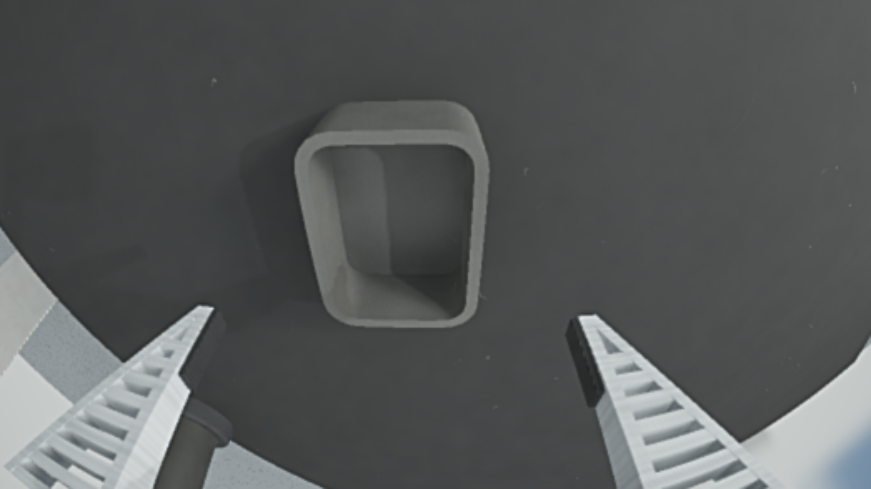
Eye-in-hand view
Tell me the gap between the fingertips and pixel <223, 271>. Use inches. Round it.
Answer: 6
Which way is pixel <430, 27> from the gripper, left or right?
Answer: right
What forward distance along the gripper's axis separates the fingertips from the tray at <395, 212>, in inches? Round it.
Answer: 3
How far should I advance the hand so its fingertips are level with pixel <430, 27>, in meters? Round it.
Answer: 0.08
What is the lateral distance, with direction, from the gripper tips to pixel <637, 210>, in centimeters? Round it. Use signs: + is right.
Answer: +11
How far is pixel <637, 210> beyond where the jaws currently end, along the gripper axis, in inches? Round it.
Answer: 3
